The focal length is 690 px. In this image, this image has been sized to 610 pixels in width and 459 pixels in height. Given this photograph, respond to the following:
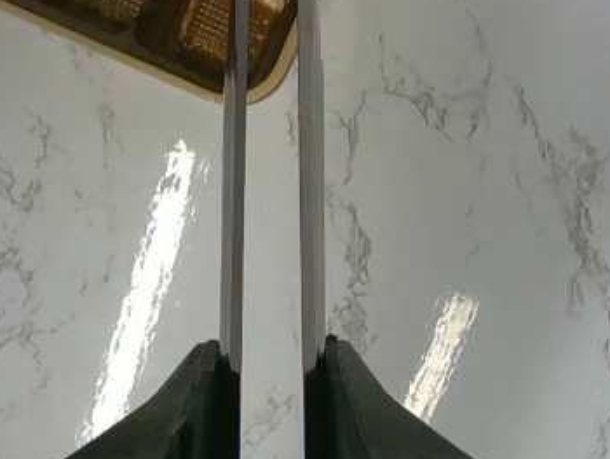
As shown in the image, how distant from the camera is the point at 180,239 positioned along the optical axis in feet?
0.946

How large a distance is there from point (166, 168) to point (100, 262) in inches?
1.96

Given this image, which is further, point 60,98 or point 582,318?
point 582,318

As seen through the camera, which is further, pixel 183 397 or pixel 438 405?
pixel 438 405

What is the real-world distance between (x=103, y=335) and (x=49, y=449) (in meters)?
0.061

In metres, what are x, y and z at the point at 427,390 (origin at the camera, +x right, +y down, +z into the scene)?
(0.054, 0.071, 0.302)

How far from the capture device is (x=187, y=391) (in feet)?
0.357

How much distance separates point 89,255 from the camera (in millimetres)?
288

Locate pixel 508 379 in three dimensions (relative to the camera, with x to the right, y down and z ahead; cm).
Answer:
(9.0, 6.7, 30.2)

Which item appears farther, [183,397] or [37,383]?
[37,383]

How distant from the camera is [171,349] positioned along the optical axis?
296 millimetres

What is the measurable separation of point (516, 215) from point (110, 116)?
17.3cm

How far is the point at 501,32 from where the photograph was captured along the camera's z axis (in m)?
0.279

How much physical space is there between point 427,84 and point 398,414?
7.97 inches

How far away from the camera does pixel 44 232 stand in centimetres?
28.6

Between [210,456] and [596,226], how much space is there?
23.5 cm

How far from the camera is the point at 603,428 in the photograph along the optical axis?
12.11 inches

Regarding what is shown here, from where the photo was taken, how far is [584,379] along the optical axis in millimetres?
303

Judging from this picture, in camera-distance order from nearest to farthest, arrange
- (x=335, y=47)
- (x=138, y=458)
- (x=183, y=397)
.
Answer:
(x=138, y=458), (x=183, y=397), (x=335, y=47)

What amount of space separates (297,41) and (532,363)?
0.176 m

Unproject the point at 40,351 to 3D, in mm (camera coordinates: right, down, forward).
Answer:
(-117, 54, 295)

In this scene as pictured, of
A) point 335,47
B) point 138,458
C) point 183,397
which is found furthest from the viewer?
point 335,47

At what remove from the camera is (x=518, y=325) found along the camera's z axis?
0.980 feet
